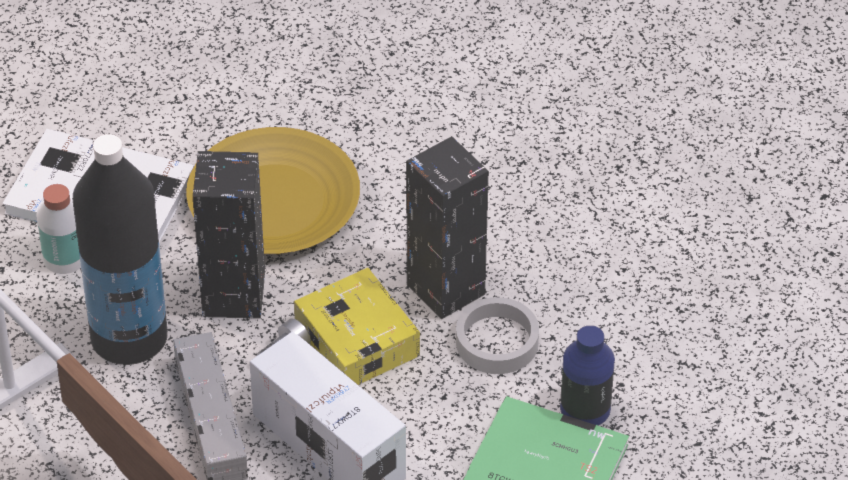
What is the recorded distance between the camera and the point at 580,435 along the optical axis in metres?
3.14

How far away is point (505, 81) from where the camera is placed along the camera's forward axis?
139.06 inches

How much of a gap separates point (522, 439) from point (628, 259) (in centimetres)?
30.8

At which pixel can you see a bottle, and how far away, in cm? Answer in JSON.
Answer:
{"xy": [58, 230], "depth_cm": 326.2}

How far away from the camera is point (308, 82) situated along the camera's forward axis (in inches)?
138.97

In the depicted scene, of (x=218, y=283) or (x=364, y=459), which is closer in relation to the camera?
(x=364, y=459)

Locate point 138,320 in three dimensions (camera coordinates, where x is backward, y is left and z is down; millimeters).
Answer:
(-3175, 316, 89)

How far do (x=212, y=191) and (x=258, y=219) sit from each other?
3.48 inches

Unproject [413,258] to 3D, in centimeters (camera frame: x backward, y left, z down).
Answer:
(-325.7, 1.2, 2.1)

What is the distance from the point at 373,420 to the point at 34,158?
61.8 centimetres

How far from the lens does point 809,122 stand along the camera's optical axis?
11.437 ft

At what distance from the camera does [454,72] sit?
3.54m

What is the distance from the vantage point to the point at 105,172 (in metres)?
3.03

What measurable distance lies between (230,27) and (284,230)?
1.171ft

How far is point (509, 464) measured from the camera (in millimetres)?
3113

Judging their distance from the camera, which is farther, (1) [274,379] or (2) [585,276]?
(2) [585,276]

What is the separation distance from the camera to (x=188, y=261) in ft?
10.93
